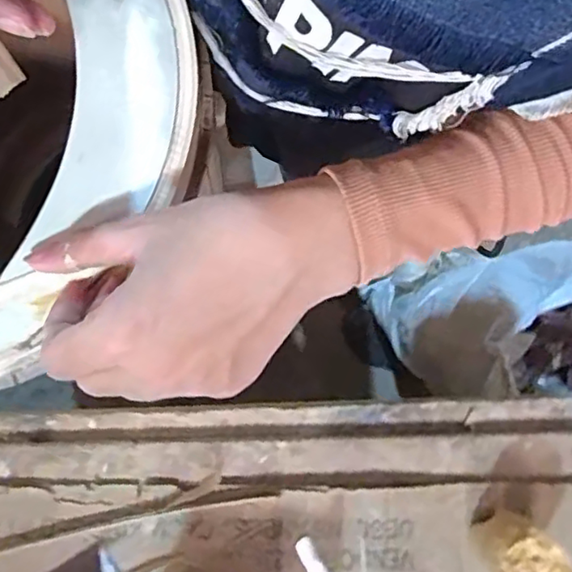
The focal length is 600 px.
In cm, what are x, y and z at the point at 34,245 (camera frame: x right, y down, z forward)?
(-12.1, -2.0, 28.3)

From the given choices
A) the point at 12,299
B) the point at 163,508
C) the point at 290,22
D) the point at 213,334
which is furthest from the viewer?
the point at 163,508

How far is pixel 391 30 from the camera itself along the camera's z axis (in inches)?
6.77

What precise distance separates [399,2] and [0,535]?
519 millimetres

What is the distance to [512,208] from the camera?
0.895ft

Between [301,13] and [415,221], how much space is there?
10.0 centimetres

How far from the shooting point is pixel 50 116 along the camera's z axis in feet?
2.591

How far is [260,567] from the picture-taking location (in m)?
0.527

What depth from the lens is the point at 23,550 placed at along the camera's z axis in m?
0.511

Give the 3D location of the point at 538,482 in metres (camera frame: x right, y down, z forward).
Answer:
(0.208, 0.159, 0.546)

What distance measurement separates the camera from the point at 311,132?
1.203 feet

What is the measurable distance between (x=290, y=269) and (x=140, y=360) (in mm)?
69

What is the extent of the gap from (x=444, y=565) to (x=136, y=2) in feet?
1.602

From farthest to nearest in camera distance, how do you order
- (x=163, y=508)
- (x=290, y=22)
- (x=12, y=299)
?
1. (x=163, y=508)
2. (x=12, y=299)
3. (x=290, y=22)

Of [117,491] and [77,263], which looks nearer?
[77,263]

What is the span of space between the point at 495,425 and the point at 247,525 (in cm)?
22.5

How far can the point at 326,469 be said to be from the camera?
0.537 meters

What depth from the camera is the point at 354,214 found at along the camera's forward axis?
24.4 cm

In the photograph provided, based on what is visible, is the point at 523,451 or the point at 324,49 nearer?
the point at 324,49

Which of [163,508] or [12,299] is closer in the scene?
[12,299]

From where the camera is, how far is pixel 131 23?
289 mm

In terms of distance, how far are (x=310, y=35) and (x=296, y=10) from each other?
1.0 centimetres

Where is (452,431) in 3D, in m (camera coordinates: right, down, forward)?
(0.142, 0.121, 0.553)
